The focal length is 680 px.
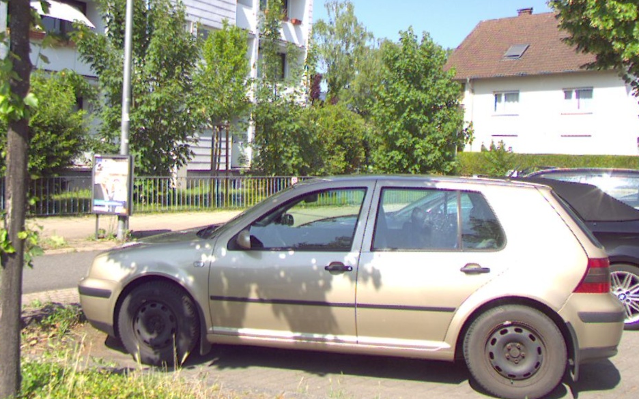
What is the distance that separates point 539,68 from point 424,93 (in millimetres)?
19235

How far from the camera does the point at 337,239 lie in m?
4.92

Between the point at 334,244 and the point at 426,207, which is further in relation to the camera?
the point at 426,207

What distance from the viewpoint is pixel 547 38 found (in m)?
47.2

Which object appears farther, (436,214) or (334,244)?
(436,214)

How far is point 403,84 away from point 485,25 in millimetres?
28133

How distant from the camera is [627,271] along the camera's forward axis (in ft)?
23.4

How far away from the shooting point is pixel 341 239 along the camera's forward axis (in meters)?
4.95

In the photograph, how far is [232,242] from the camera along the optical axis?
5.04 meters

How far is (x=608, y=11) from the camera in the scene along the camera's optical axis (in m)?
11.1

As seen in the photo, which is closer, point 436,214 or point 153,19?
point 436,214

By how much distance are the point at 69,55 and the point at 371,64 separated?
46.9 metres

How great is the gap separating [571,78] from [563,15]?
33.5 m

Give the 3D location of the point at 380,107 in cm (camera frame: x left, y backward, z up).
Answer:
(-242, -2862, 366)

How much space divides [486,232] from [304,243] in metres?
1.38

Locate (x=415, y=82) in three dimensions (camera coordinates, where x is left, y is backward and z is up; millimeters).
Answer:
(-3760, -28248, 4553)

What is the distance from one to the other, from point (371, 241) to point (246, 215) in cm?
92

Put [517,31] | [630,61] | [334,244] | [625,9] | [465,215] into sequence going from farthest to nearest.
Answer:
[517,31] → [630,61] → [625,9] → [465,215] → [334,244]

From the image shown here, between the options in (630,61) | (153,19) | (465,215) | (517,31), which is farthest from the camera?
(517,31)

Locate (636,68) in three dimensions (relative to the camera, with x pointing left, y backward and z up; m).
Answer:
(-4.98, -11.81, 2.04)

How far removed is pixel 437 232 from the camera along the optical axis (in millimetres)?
5537

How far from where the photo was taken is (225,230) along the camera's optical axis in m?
5.13

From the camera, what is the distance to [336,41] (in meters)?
65.8
